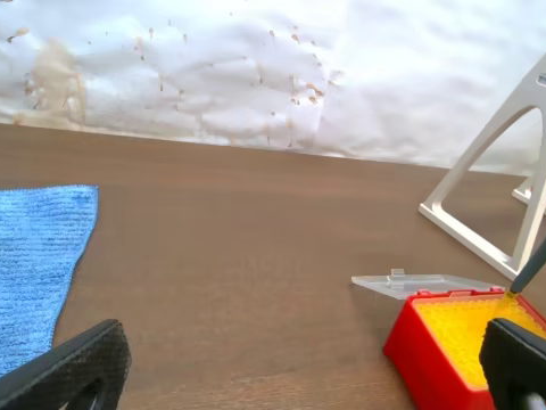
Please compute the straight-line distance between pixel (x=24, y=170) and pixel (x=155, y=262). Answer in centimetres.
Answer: about 21.4 cm
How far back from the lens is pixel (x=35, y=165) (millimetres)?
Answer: about 447 mm
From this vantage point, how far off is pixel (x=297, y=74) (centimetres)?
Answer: about 58.7 cm
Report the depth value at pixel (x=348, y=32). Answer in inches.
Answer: about 22.6 in
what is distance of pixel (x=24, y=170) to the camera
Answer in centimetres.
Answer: about 43.5 cm
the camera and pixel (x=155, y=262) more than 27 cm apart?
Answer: yes
